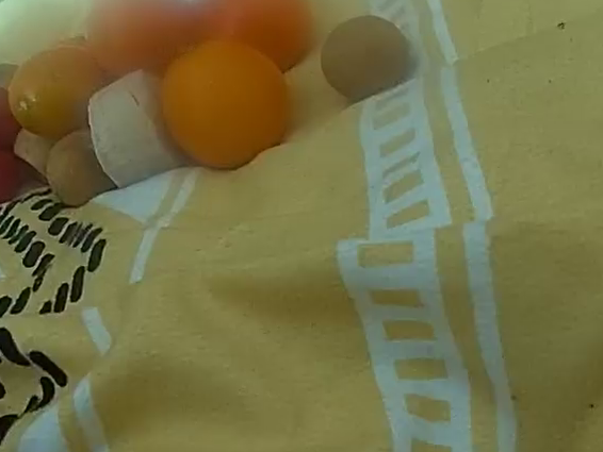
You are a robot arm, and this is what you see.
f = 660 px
If this photo were mirrored side-to-side, on which side of centre would the big orange at (x=142, y=23) be: right or left?
right

Turn this picture through a half turn: is the big orange at (x=142, y=23) then on the left or right of it?
right

